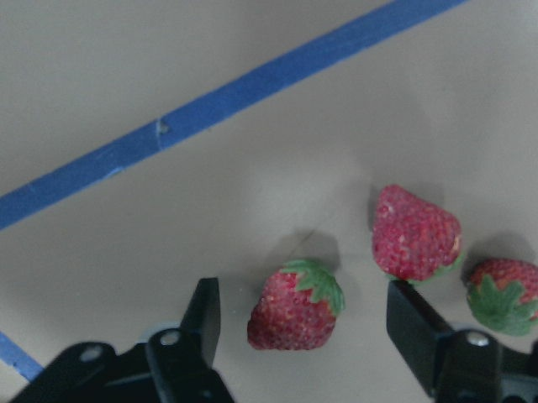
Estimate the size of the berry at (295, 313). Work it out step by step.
Actual span ≈ 3.5 cm
Opposite edges: (279, 349), (319, 262)
Span in the image = √((319 - 279)² + (349 - 262)²) = 96 px
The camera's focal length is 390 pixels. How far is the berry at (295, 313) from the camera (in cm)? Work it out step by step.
Depth = focal length × actual span / span in the image = 390 × 3.5 / 96 = 14.2 cm
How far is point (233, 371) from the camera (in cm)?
18.2
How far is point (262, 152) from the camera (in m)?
0.133
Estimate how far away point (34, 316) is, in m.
0.148
